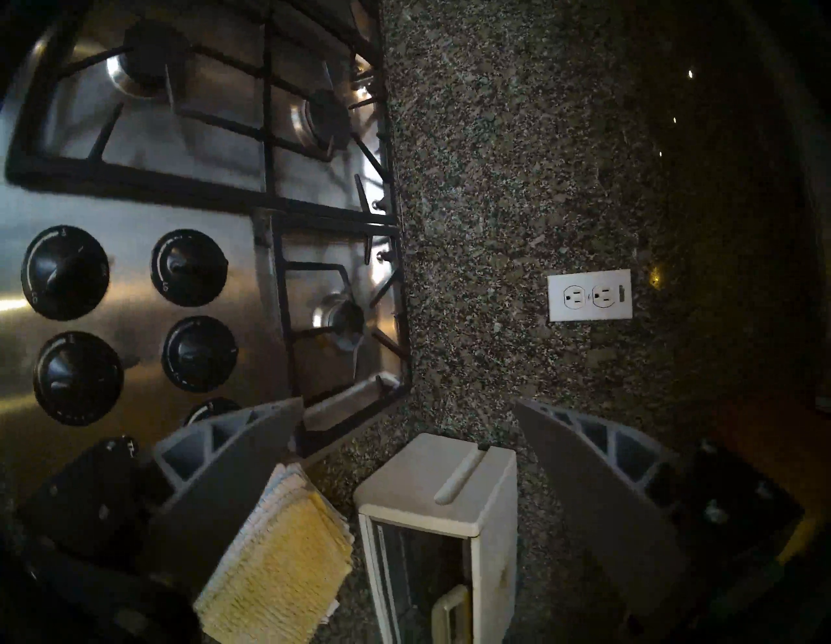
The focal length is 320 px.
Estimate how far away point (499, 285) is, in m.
0.503
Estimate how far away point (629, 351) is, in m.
0.415
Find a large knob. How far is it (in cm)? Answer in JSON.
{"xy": [189, 269], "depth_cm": 25.2}
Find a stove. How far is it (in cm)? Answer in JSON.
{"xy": [200, 240], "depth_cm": 26.4}
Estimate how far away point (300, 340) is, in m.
0.347
